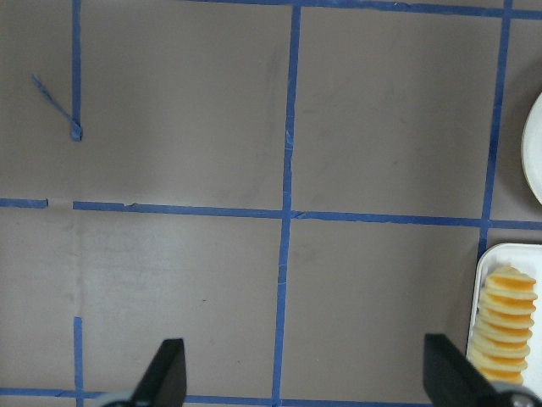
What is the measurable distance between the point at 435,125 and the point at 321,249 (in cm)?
19.6

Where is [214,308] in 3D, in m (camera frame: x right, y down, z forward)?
(-0.071, 0.127, 0.478)

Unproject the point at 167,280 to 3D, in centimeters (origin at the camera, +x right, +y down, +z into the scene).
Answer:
(-12.7, 9.2, 47.3)

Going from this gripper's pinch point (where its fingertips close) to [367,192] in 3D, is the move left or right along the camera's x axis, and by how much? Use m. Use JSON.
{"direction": "right", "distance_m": 0.099}

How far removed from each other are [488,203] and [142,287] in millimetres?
424

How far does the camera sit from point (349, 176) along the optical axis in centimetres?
46.1

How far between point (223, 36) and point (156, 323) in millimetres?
346

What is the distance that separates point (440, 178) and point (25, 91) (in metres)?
0.486

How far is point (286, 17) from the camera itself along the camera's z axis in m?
0.437

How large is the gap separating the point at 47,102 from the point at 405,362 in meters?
0.526

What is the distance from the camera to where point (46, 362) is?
0.483 m

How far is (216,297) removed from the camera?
47.7 cm

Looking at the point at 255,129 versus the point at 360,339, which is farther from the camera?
the point at 360,339

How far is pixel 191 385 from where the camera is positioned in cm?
49.1

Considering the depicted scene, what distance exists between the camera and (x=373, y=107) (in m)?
0.451

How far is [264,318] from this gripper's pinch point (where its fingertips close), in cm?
33.2

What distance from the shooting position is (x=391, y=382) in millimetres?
494

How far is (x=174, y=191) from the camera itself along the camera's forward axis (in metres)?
0.460

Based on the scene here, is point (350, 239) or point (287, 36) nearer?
point (287, 36)

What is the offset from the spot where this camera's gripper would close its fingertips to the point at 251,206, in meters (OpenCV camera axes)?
(-0.036, -0.054, 0.303)

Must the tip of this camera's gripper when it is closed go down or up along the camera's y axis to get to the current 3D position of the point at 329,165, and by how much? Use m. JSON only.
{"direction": "up", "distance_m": 0.102}

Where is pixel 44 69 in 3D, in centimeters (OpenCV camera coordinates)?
(-25.6, -15.0, 44.0)

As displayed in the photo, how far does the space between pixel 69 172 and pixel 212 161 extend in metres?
0.166

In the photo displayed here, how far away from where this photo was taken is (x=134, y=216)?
46.3 cm
